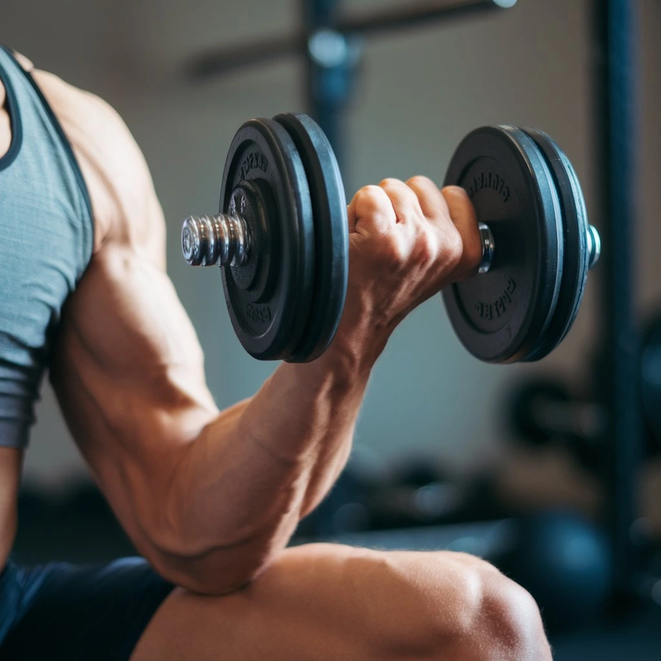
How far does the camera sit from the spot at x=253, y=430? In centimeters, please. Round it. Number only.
118

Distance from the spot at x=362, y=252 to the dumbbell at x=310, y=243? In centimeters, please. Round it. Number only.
8

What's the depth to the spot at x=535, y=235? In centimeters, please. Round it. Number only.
111

